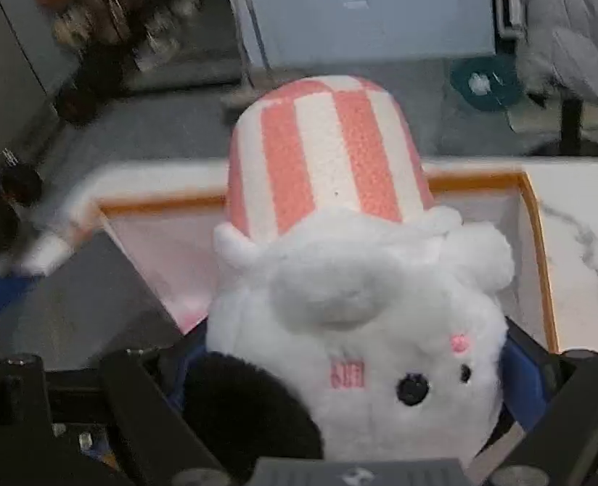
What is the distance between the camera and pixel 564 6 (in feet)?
2.112

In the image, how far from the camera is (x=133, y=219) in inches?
14.49

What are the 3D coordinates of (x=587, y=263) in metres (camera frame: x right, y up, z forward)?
(0.209, -0.018, 0.355)

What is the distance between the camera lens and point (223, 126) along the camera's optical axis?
192.6 centimetres

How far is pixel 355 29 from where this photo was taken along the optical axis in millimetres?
1844

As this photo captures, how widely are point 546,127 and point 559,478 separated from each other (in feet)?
5.206

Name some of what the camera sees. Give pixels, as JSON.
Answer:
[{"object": "white plush toy", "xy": [353, 324]}]

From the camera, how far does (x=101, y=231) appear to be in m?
0.359

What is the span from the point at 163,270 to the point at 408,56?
5.587 feet

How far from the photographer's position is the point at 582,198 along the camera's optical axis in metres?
0.393

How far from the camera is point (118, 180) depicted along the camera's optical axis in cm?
57.7

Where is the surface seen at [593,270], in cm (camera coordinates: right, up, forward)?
(21.1, -2.3, 34.9)

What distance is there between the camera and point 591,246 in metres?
0.361
